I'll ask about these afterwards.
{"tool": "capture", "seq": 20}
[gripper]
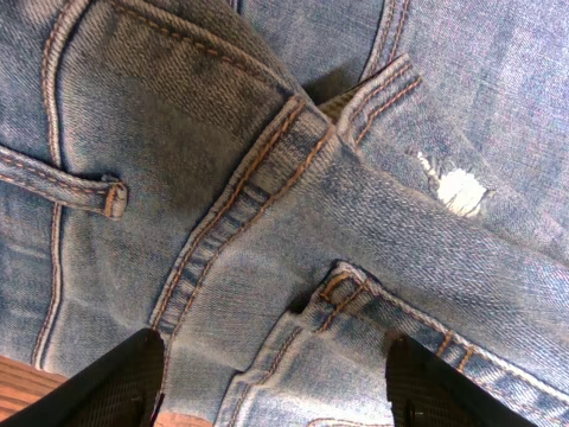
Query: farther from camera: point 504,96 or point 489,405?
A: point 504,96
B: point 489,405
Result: A
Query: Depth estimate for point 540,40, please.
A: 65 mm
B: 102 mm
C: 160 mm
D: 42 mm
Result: C
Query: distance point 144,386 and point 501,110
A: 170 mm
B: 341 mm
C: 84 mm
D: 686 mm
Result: A
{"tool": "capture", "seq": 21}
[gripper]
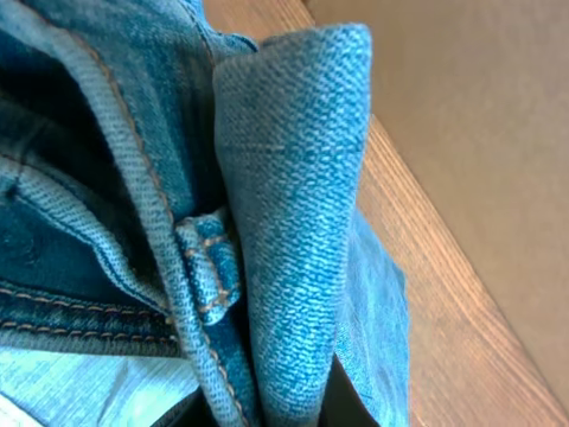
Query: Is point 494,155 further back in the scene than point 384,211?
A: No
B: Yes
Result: A
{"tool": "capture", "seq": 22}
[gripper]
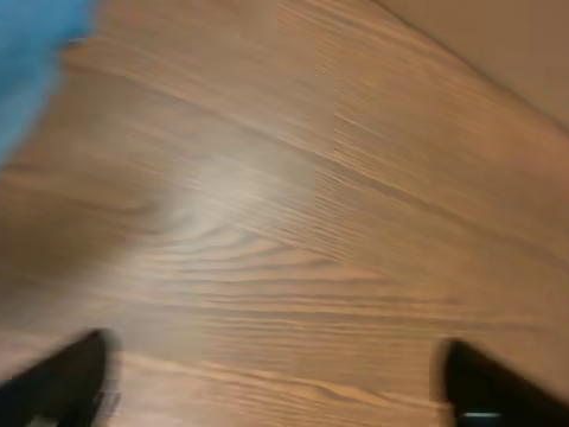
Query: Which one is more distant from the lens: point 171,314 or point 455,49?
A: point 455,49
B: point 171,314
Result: A
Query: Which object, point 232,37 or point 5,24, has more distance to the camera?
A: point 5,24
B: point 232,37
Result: B
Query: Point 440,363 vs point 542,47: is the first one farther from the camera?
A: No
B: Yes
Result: B
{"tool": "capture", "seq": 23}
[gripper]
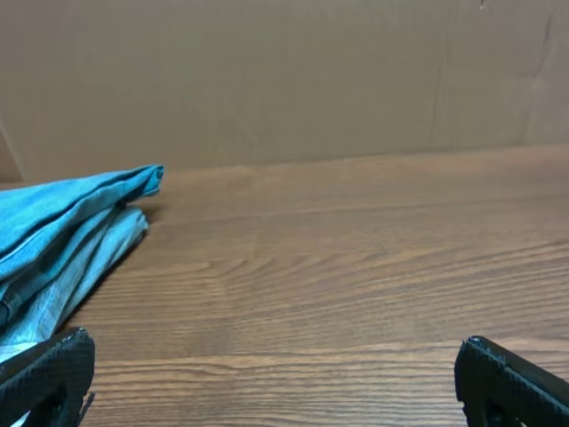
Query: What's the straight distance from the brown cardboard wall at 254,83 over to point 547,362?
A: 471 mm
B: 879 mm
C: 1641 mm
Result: A
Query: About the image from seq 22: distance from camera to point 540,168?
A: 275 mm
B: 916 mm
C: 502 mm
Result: C
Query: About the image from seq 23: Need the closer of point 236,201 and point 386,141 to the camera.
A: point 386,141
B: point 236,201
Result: B
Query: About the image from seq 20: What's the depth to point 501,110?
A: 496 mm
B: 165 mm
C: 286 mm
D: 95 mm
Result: B
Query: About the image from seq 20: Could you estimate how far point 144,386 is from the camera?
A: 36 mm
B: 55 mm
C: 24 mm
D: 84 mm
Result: D
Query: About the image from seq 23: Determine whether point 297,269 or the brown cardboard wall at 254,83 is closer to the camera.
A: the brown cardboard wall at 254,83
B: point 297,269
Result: B
